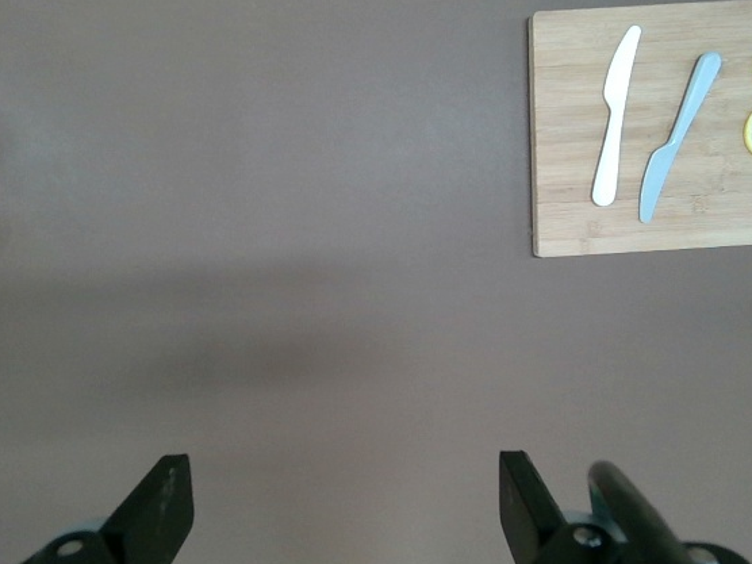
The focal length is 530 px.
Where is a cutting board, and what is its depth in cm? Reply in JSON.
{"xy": [725, 196], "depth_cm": 52.4}
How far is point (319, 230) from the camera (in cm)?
53.4
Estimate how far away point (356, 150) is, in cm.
52.4
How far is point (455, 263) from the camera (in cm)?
54.2
